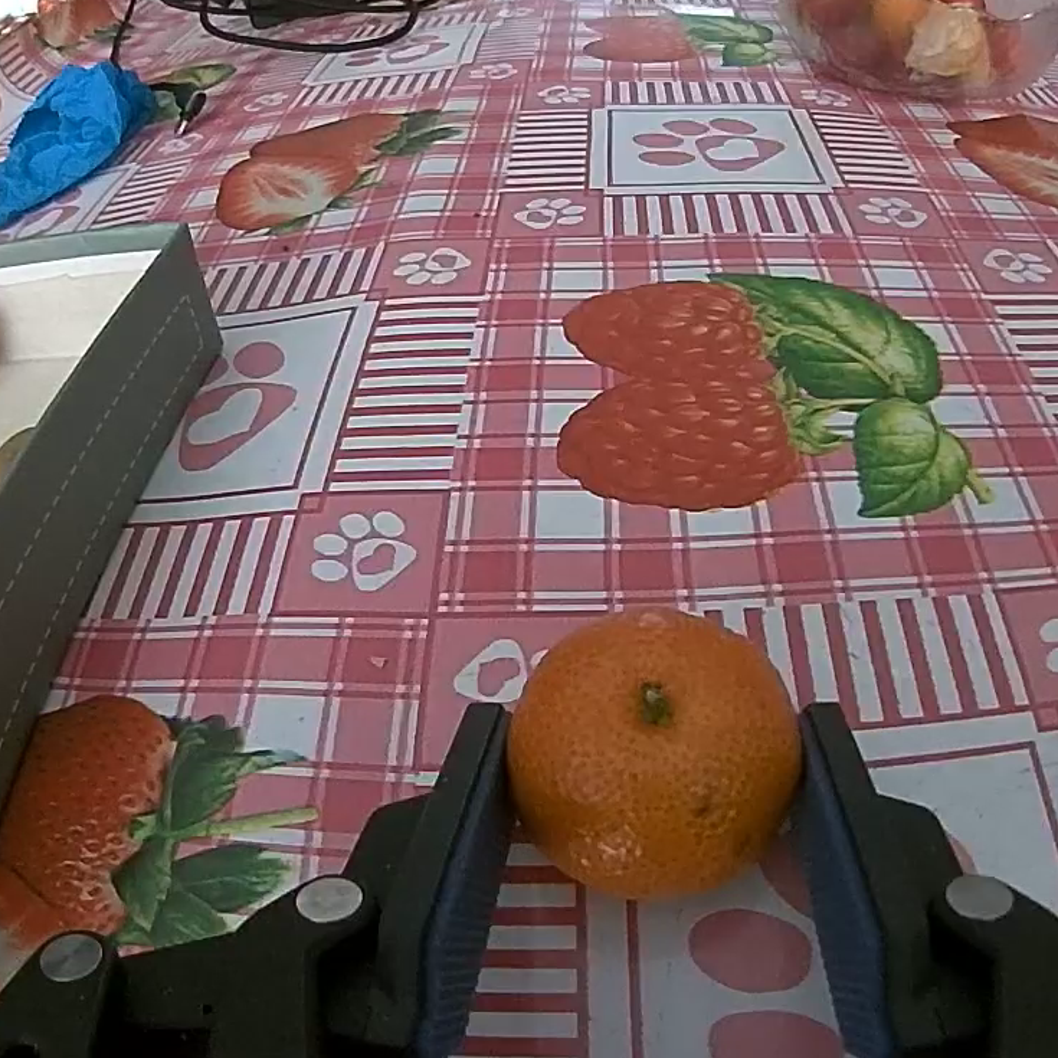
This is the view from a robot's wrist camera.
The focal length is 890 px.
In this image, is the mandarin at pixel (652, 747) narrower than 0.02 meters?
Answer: no
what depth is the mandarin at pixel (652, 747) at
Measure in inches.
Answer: 3.8 inches
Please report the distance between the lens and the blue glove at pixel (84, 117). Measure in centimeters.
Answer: 29.0 centimeters
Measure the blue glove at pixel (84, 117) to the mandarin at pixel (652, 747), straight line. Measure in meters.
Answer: 0.361 meters
